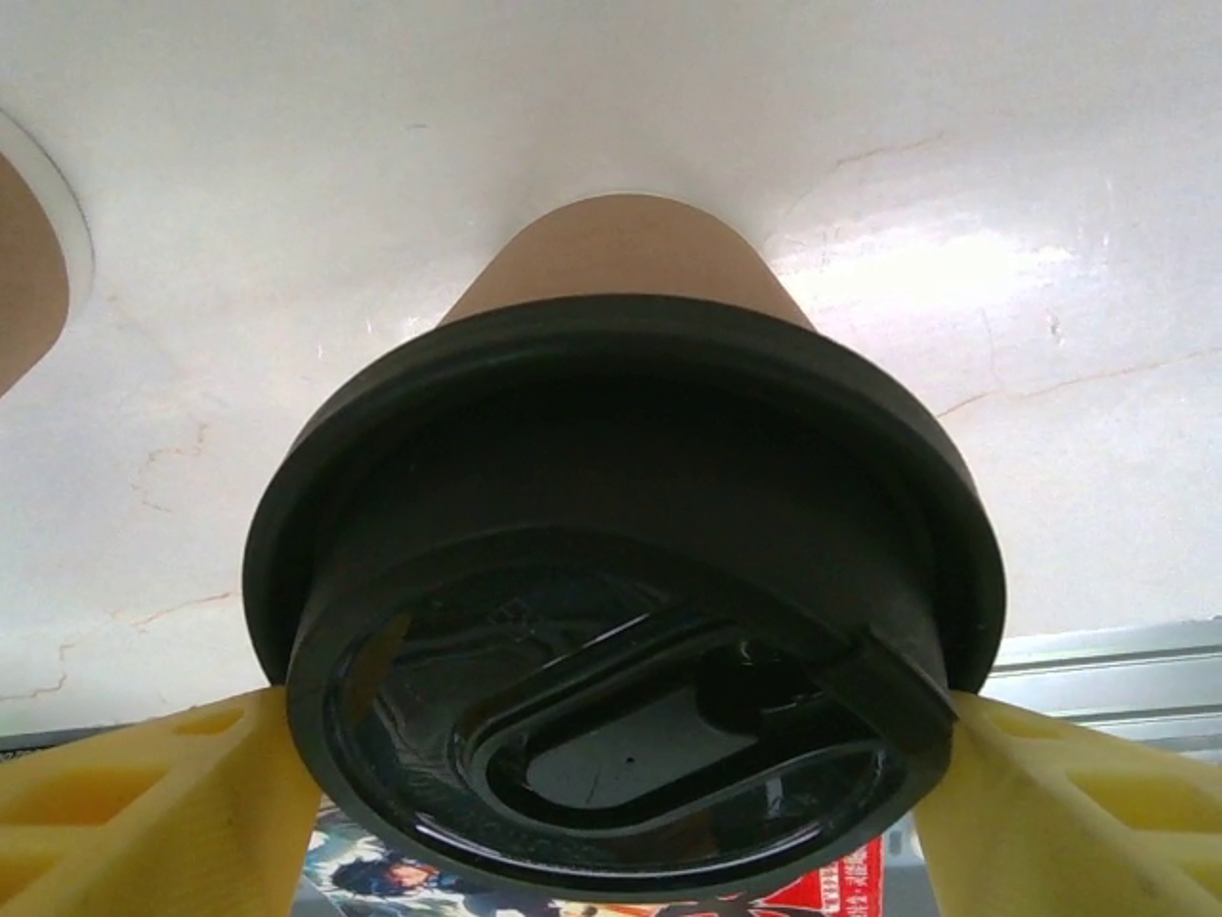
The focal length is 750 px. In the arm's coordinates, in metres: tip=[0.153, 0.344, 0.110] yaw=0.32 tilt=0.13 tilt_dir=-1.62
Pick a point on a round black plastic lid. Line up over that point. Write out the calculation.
Round black plastic lid: pixel (621, 669)
Going straight down, the gripper lands at: (618, 727)
Gap right in the picture ~ 0.000 m
Gap up in the picture ~ 0.020 m
Picture right, in the arm's axes = (cos(yaw), sin(yaw)) = (cos(0.32), sin(0.32)) = (0.949, 0.315)
Picture up, in the arm's axes = (-sin(yaw), cos(yaw)) = (-0.315, 0.949)
Move = gap right * picture right + gap up * picture up = 0.000 * (0.949, 0.315) + 0.020 * (-0.315, 0.949) = (-0.006, 0.019) m
Goal = tip + move = (0.153, 0.344) + (-0.006, 0.019) = (0.147, 0.363) m
Distance to move = sqrt((-0.006)**2 + 0.019**2) = 0.01992 m
Lined up before moving (within 0.02 m)? 0.01992 < 0.02, so yes
